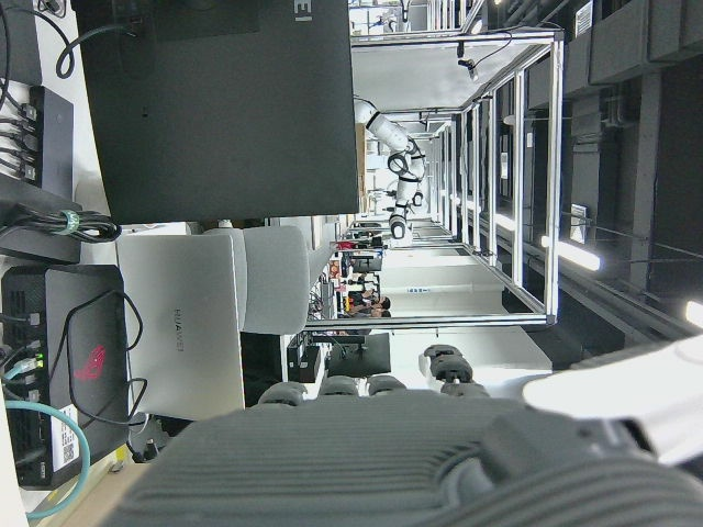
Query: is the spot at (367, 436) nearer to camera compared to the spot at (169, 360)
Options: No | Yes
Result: Yes
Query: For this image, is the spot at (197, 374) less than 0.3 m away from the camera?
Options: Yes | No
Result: No
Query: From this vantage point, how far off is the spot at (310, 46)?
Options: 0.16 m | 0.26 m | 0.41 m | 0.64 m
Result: 0.64 m
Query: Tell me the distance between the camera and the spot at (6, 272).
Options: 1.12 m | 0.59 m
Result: 0.59 m
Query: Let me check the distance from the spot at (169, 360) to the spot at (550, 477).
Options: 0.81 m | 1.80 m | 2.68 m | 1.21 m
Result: 0.81 m
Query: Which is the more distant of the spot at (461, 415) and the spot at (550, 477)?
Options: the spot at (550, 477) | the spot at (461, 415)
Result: the spot at (461, 415)
